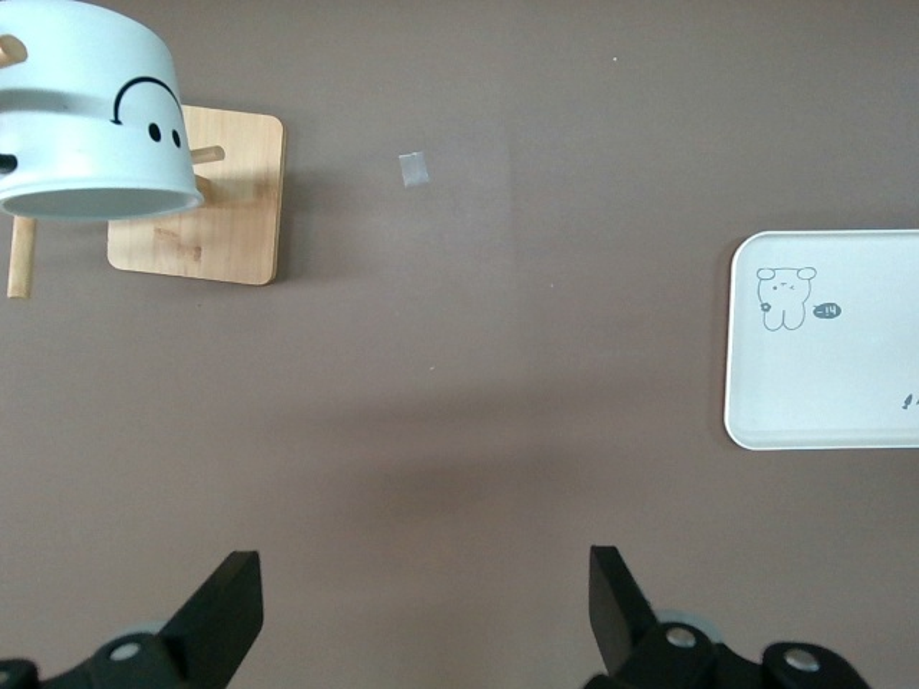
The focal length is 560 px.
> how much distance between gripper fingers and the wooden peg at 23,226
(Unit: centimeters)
Around 30.8 centimeters to the wooden peg at 23,226.
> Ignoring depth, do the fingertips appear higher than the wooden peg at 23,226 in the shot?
No.
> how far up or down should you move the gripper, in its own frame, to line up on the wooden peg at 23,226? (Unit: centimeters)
It's 11.9 centimeters up.
